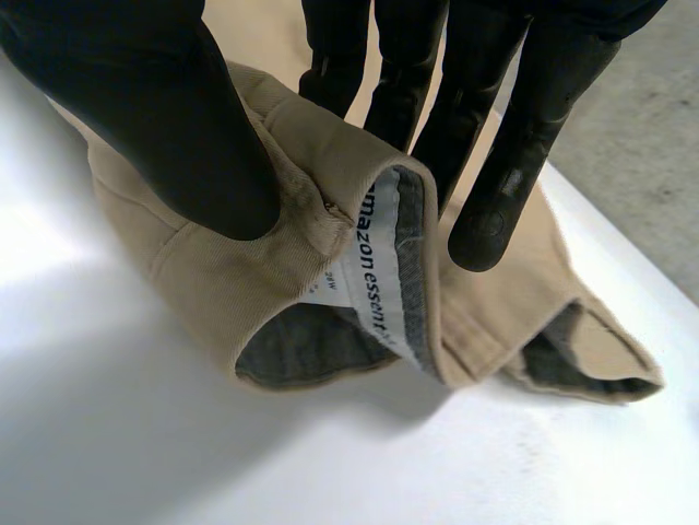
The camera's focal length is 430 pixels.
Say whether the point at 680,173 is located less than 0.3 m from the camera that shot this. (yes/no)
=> No.
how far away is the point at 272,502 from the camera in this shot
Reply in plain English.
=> 0.124 m from the camera.
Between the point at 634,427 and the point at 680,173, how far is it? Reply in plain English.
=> Looks like 0.482 m.
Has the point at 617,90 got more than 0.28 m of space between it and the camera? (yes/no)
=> Yes.
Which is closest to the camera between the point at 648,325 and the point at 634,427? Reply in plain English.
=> Looks like the point at 634,427.
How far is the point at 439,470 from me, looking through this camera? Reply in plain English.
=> Close to 0.160 m.
